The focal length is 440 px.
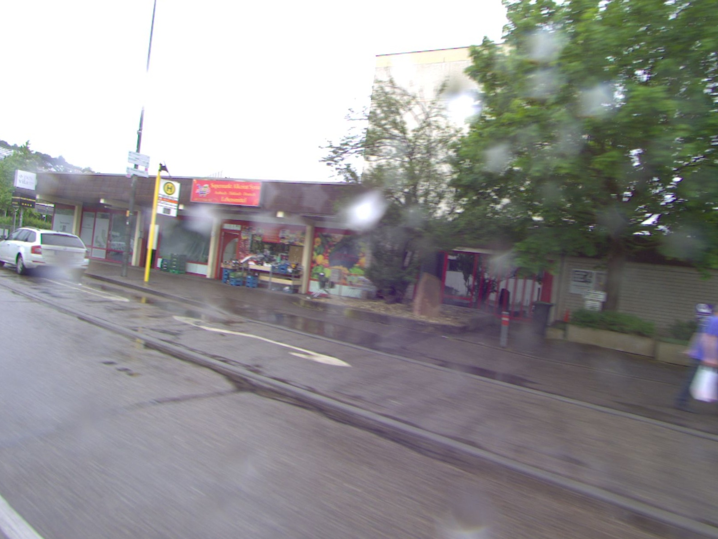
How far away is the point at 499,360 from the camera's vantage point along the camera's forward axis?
30.2 ft

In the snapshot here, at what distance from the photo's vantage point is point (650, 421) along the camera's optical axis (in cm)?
1646

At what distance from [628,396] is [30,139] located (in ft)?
220

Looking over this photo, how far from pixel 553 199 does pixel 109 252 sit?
22.6 metres

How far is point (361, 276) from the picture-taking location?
1694 centimetres

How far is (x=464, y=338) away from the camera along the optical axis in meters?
11.1

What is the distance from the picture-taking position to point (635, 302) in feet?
56.3

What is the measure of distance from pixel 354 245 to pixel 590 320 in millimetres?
8807

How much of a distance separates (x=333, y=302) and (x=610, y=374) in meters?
8.43

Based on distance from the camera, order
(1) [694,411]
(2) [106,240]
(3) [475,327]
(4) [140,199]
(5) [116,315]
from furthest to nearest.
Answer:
(2) [106,240]
(4) [140,199]
(3) [475,327]
(5) [116,315]
(1) [694,411]

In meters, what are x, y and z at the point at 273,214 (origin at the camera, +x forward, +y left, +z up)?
(18.14, 3.45, 2.13)

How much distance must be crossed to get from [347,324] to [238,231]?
10345 millimetres

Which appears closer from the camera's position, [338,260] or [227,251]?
[338,260]

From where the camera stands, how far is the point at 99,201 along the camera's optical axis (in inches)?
941

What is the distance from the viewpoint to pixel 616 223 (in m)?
12.2

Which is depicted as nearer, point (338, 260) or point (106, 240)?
point (338, 260)

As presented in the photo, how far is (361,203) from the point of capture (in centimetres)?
1261

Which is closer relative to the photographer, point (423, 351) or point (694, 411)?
point (694, 411)

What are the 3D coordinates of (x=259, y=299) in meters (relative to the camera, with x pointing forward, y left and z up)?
(14.54, 3.23, -0.96)

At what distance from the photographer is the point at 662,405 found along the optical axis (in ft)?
23.0

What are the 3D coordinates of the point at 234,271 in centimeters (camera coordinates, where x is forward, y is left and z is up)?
(1912, 532, -10)

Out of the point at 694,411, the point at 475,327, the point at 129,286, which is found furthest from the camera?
the point at 129,286

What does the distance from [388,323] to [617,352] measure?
6.51 m
